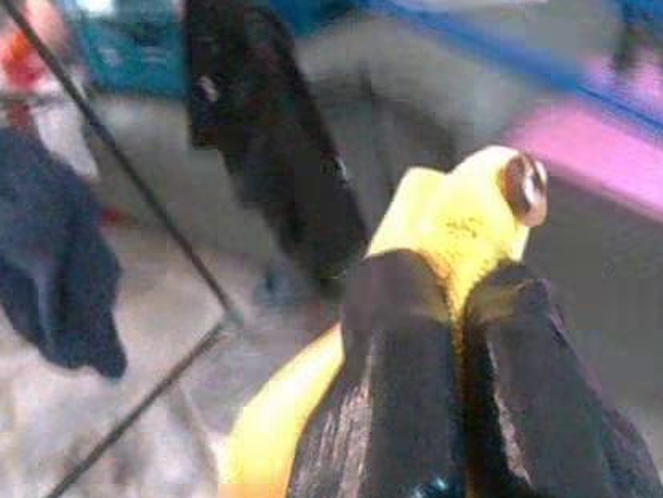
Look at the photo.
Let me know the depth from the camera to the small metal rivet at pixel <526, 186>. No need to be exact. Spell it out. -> Ten centimetres
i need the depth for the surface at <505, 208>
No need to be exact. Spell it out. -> Ten centimetres
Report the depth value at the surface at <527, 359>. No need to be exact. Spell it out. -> Seven centimetres
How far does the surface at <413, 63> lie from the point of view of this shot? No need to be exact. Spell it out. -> Eighty-nine centimetres
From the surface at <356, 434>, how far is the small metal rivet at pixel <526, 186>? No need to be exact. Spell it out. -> Five centimetres
